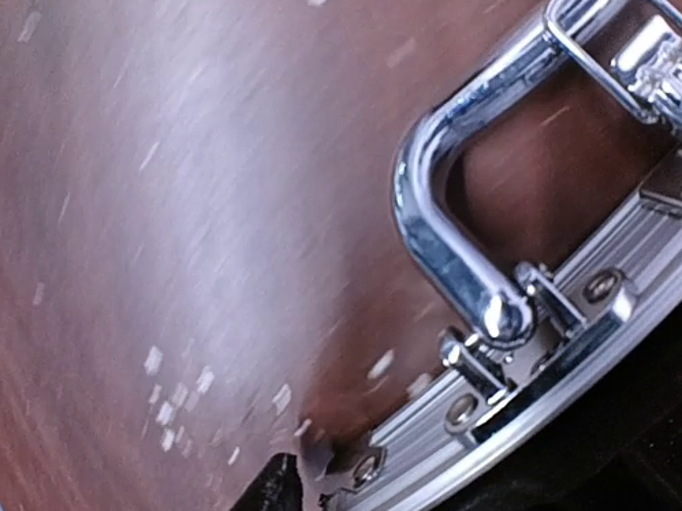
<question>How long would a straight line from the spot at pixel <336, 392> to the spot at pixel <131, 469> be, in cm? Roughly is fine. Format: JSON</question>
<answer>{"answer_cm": 7}</answer>
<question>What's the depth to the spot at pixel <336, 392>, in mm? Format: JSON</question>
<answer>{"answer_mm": 97}</answer>
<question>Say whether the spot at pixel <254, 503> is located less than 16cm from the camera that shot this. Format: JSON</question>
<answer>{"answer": true}</answer>
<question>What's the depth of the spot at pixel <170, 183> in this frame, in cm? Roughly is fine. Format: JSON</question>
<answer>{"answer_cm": 9}</answer>
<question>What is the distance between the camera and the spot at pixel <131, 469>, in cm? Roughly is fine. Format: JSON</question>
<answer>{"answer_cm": 11}</answer>
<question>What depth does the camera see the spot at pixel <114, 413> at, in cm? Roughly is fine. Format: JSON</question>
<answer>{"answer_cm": 11}</answer>
